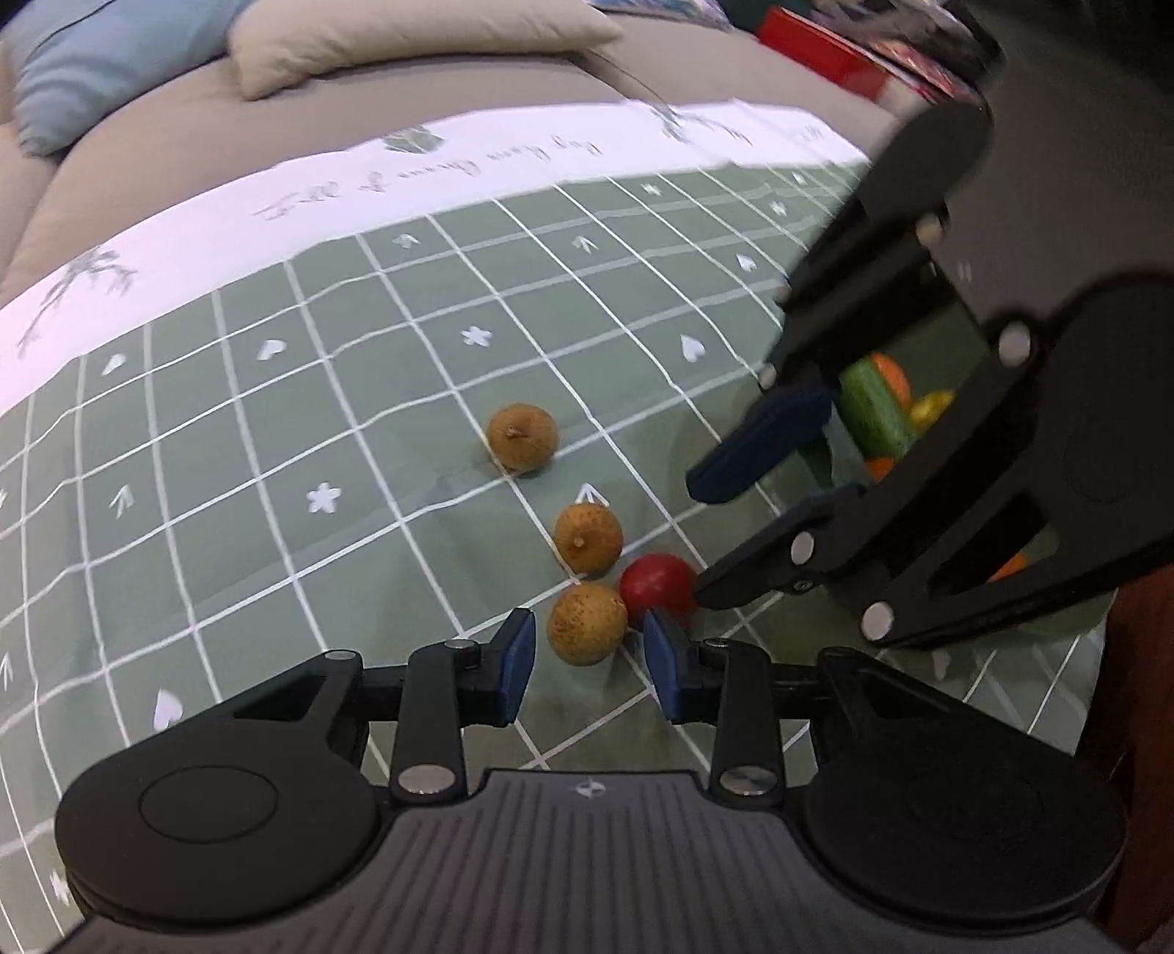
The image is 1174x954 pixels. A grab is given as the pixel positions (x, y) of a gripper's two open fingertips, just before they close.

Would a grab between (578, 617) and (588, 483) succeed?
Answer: No

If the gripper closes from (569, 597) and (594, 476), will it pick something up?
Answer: No

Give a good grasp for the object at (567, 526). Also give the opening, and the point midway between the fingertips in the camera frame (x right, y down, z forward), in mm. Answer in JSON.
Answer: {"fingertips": [[530, 558], [635, 534]], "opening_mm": 42, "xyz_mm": [-2, 21, 204]}

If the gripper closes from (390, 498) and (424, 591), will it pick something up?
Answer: No

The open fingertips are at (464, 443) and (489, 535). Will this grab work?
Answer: No

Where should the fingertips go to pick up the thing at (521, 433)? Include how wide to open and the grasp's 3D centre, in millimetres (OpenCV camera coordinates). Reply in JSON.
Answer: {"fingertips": [[513, 398], [544, 504]], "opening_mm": 54, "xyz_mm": [-25, -17, 222]}

